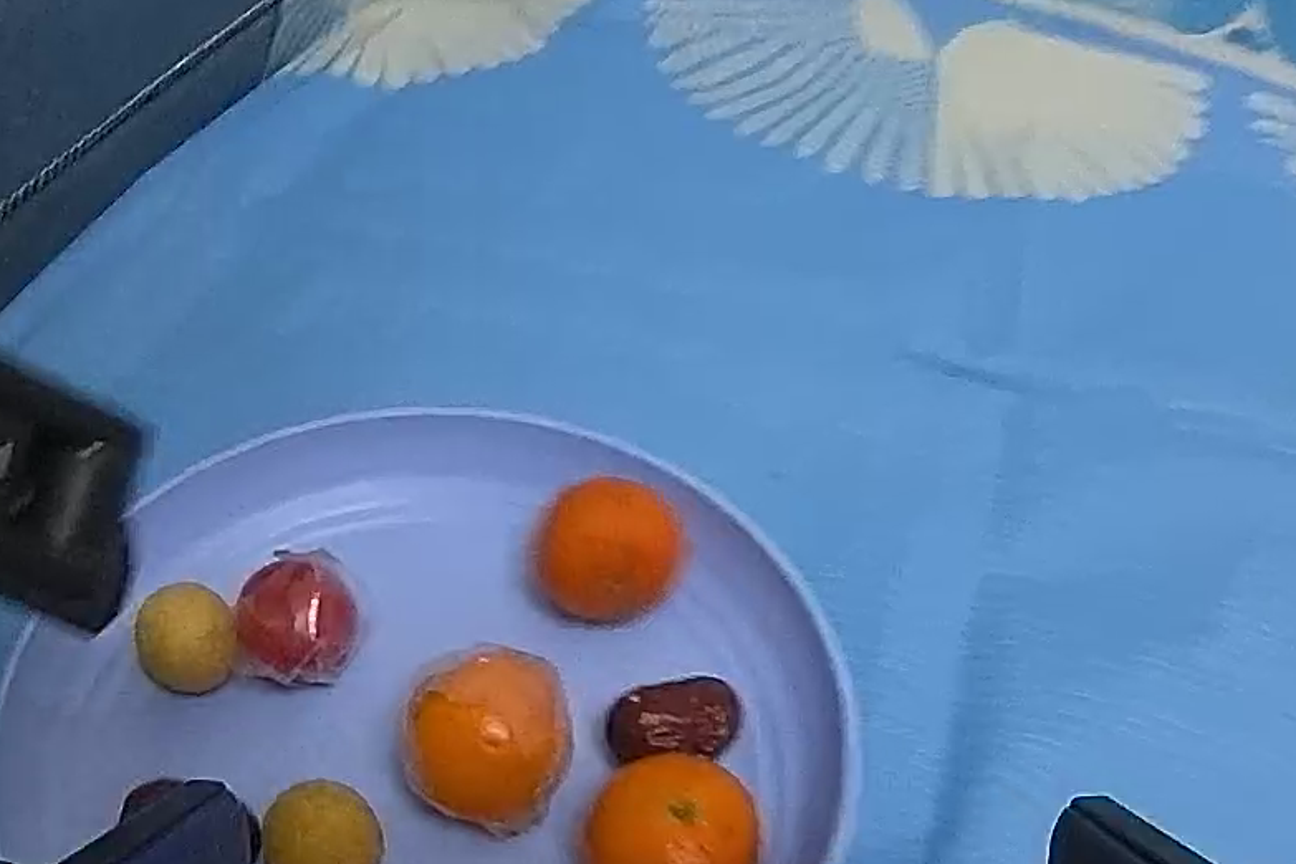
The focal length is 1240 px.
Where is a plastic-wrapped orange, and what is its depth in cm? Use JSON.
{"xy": [490, 737], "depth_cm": 25.8}
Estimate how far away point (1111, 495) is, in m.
0.363
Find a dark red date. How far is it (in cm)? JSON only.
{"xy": [674, 719], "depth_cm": 28.1}
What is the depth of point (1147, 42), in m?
0.544
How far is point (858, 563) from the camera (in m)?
0.343
